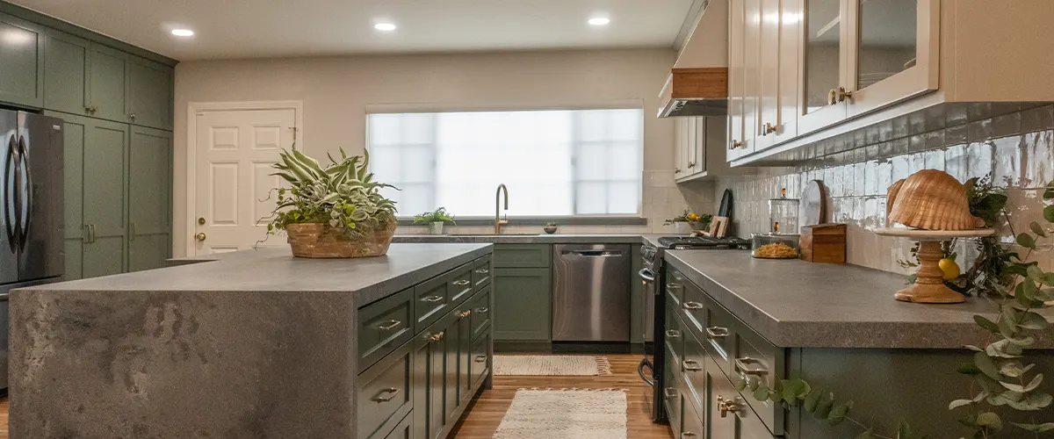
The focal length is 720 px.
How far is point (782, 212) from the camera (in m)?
3.470
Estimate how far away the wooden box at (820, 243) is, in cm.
262.1
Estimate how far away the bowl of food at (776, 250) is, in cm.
285.0
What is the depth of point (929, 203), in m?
1.498
